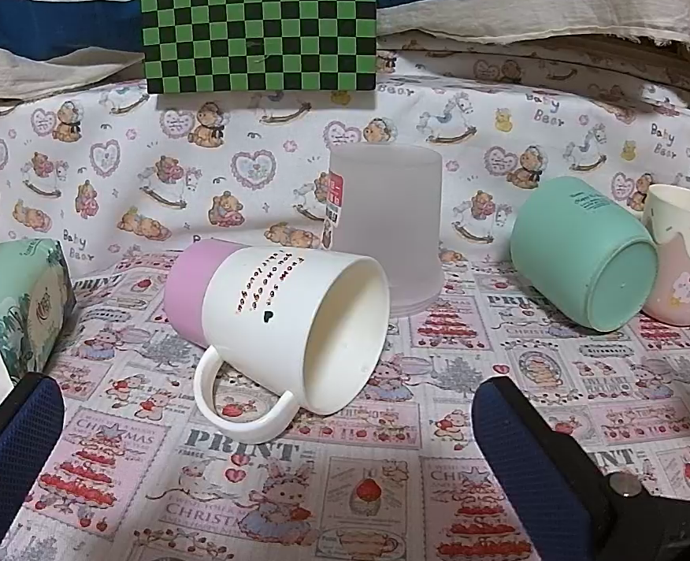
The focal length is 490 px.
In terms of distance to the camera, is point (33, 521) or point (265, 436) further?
point (265, 436)

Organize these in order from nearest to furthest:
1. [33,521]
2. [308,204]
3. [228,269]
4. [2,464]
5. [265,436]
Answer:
[2,464] < [33,521] < [265,436] < [228,269] < [308,204]

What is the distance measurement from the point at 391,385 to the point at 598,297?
152 millimetres

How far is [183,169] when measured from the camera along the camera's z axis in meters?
0.377

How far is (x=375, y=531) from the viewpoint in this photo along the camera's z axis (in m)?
0.181

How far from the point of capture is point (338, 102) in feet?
1.163

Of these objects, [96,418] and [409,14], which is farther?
[409,14]

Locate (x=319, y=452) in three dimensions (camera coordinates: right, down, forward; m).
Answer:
(-0.010, 0.082, 0.220)

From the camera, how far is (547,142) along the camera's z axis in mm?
371

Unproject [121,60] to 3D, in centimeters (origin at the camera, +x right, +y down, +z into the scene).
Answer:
(-20.4, -20.5, 38.3)

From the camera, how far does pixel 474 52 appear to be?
44.4 centimetres

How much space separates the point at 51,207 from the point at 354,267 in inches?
12.83

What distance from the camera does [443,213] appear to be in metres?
0.396

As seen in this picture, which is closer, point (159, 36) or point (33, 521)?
point (33, 521)

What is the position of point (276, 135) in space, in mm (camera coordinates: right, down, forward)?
(-52, -113, 365)

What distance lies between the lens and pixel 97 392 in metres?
0.239

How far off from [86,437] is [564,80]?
1.710 feet

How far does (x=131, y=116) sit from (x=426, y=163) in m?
0.238

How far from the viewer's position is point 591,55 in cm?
44.9

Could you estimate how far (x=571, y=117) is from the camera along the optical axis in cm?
36.3

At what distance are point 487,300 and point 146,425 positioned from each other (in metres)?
0.256

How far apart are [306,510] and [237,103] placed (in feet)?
0.972

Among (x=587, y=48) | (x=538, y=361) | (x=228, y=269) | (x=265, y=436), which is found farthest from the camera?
(x=587, y=48)
